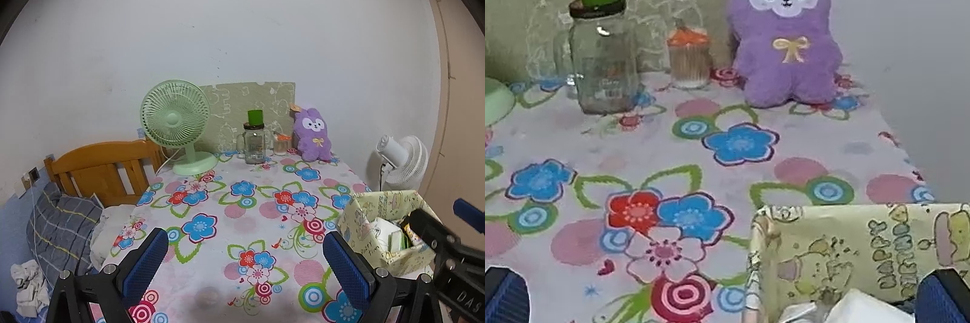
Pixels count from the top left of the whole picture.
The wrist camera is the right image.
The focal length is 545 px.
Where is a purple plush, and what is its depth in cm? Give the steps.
Location: (785, 26)
Edges: (733, 34), (830, 23)
Span in pixels = √((830 − 733)² + (34 − 23)²) = 98 px
Real span ≈ 12.6 cm
Distance = focal length × real span ÷ span in pixels = 545 × 12.6 ÷ 98 = 70.1 cm
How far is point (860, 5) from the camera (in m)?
0.78
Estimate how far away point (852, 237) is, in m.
0.32
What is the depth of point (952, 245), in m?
0.32
